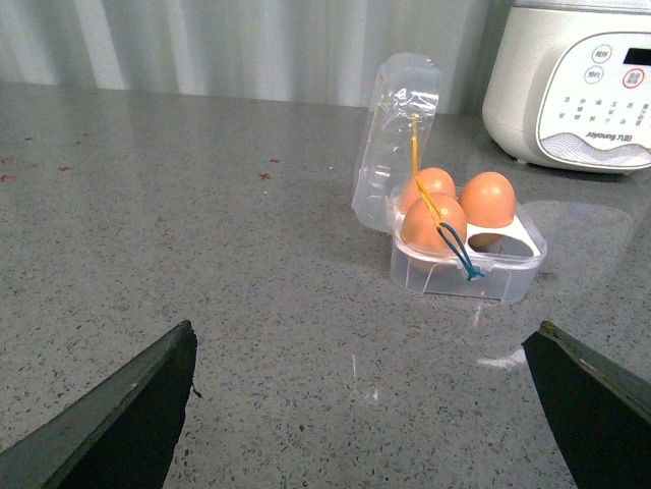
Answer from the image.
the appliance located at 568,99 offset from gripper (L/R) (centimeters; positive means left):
-24.5
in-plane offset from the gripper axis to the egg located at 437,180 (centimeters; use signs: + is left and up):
[-7.2, -3.2]
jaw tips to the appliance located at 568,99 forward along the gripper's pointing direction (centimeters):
36.3
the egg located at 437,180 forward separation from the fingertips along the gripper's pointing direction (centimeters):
19.8
